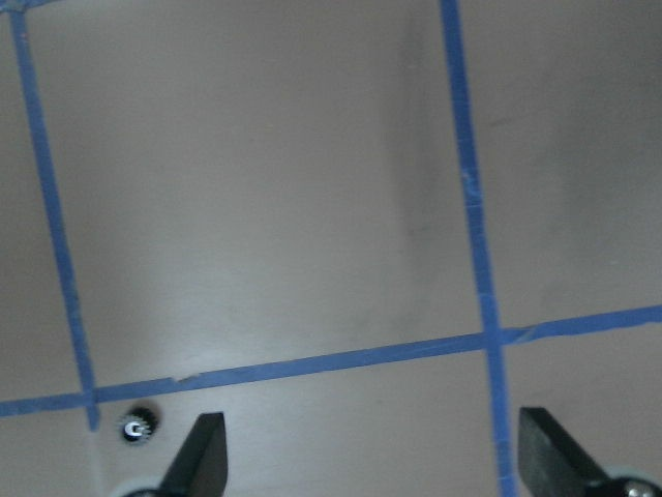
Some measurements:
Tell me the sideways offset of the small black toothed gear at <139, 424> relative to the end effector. 133 mm to the left, roughly.
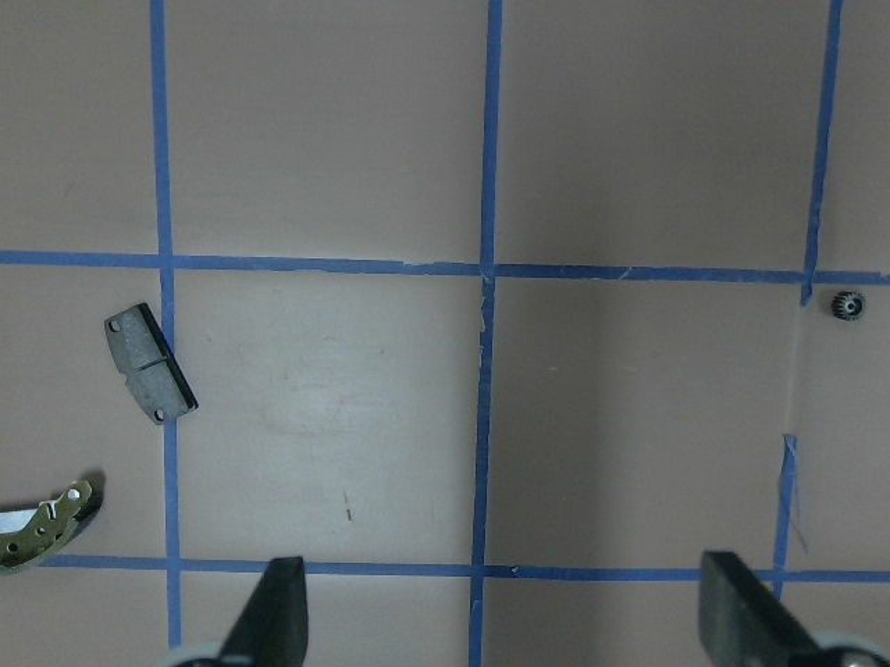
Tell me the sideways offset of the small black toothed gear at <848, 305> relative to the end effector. 286 mm to the right, roughly.
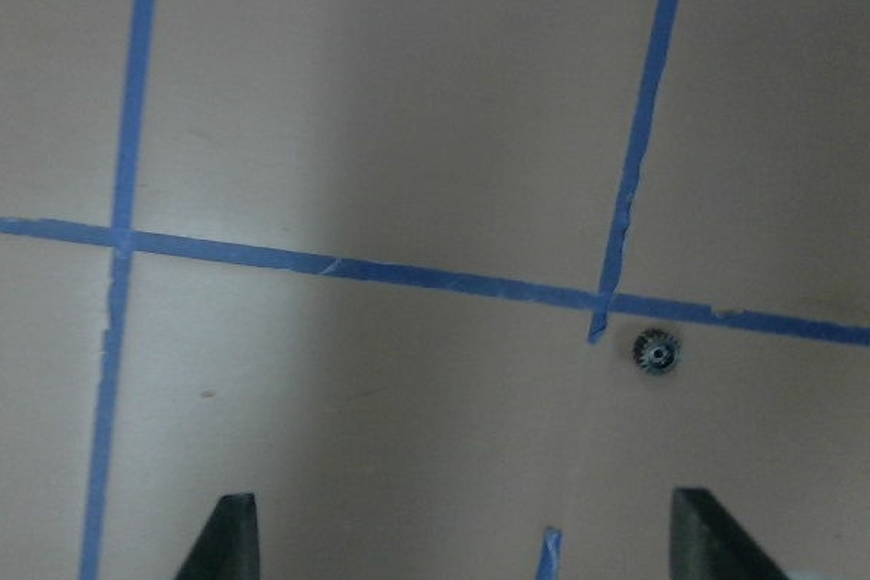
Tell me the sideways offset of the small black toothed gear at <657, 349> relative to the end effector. 112 mm to the right, roughly.
